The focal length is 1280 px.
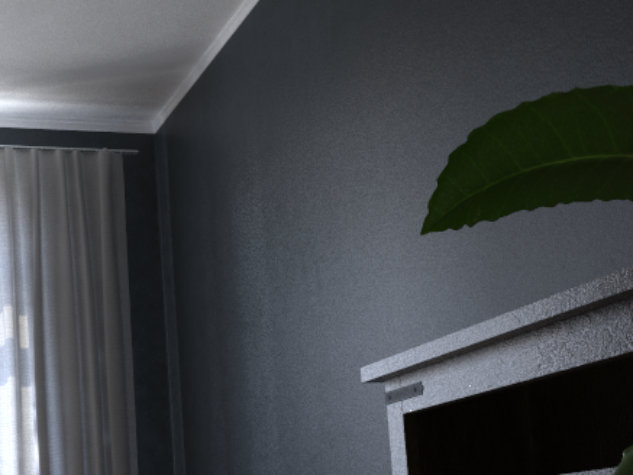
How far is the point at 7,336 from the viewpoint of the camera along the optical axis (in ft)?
20.2

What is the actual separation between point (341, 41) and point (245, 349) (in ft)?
4.96

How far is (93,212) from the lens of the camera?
256 inches

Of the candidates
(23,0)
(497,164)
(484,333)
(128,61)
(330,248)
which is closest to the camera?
(497,164)

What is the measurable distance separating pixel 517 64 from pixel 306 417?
1838 millimetres

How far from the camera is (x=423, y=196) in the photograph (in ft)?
12.9

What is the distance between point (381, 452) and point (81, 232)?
270cm

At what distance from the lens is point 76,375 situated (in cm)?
617

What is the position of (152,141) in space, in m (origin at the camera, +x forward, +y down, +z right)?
(6.87, -0.51, -0.87)

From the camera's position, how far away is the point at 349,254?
4.46 m

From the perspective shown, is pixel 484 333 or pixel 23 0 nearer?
pixel 484 333

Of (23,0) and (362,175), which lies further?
(23,0)

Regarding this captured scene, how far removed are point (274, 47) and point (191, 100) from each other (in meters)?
1.15

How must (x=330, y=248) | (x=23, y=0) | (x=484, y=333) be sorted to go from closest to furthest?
(x=484, y=333), (x=330, y=248), (x=23, y=0)

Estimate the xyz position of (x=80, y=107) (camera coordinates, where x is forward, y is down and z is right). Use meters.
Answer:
(6.56, -0.65, -1.20)

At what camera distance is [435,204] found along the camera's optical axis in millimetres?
1132

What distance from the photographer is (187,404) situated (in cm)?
627

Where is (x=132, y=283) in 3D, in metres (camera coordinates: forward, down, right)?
(6.63, 0.24, -0.95)

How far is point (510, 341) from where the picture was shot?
103 inches

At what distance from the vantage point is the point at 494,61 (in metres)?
3.57

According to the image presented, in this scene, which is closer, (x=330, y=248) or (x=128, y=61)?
(x=330, y=248)

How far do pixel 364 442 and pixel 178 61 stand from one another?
8.07 ft

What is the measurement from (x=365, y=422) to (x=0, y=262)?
103 inches
